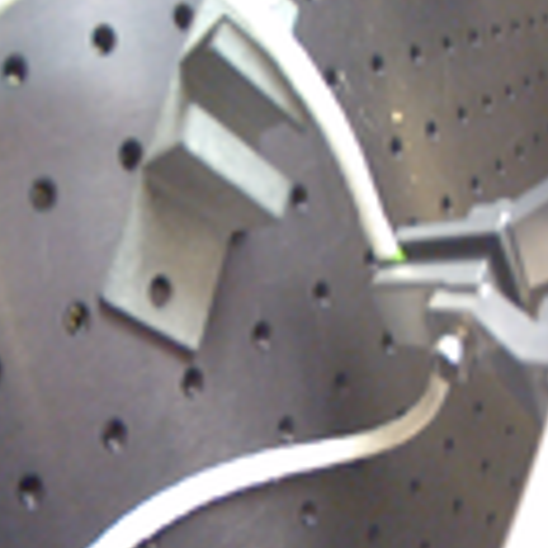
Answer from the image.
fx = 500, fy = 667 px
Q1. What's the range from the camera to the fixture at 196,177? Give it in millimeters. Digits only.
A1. 111

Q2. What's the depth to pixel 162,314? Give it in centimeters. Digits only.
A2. 12.2

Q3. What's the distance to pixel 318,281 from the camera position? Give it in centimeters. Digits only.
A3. 15.6

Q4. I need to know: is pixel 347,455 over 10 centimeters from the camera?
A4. yes

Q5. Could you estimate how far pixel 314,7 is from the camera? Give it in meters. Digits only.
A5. 0.154

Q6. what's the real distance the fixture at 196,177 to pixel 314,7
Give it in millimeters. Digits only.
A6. 72

